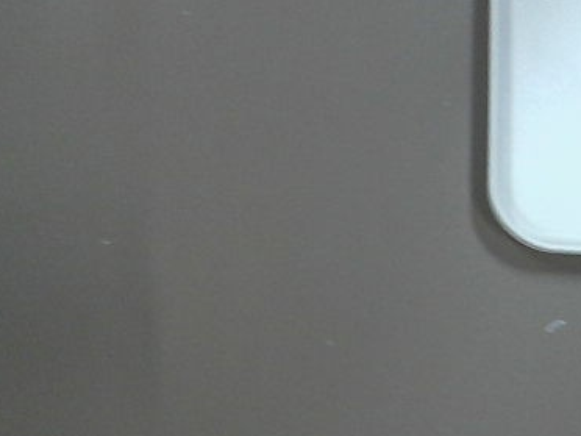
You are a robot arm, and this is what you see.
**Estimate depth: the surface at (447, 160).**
About 14.4 inches

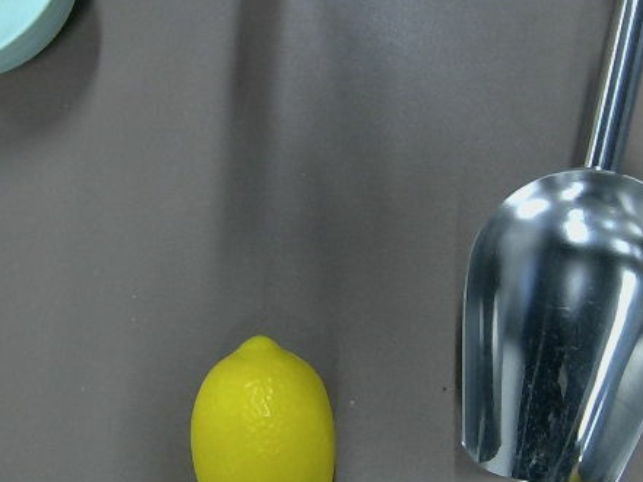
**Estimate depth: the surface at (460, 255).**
About 13.7 inches

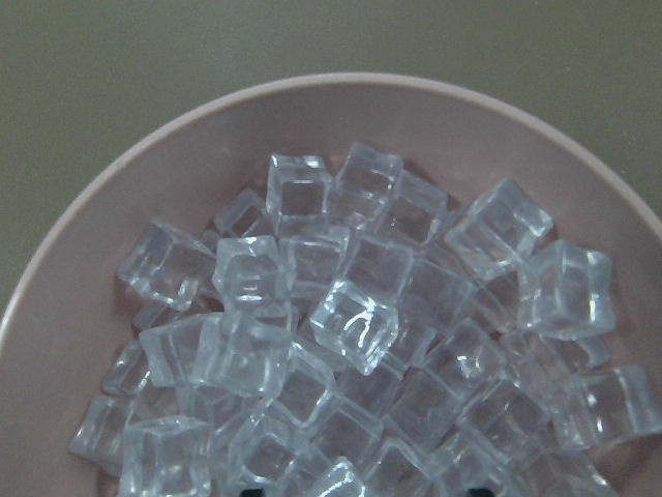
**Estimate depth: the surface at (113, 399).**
About 6.6 inches

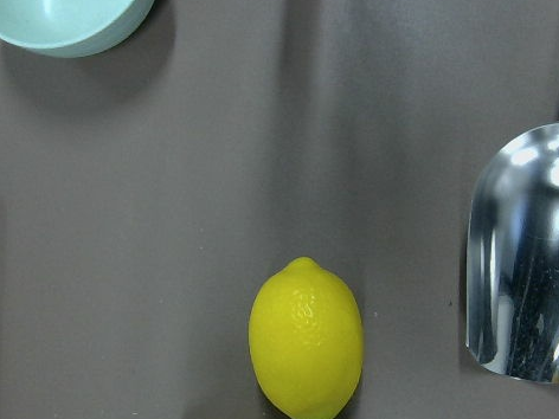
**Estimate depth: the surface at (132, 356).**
About 14.2 inches

